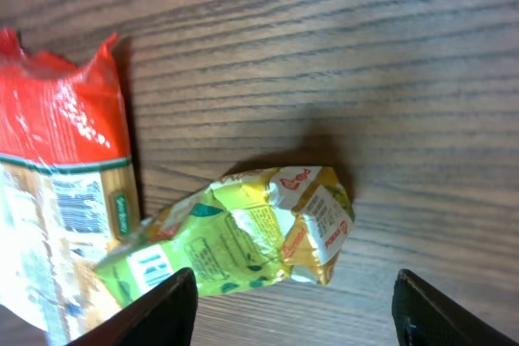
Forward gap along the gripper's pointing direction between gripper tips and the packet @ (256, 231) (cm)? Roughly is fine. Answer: About 3 cm
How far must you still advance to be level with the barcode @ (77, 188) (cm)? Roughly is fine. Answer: About 8 cm
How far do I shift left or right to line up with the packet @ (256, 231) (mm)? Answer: Left: 15 mm
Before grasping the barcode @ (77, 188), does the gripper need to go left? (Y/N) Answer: Y
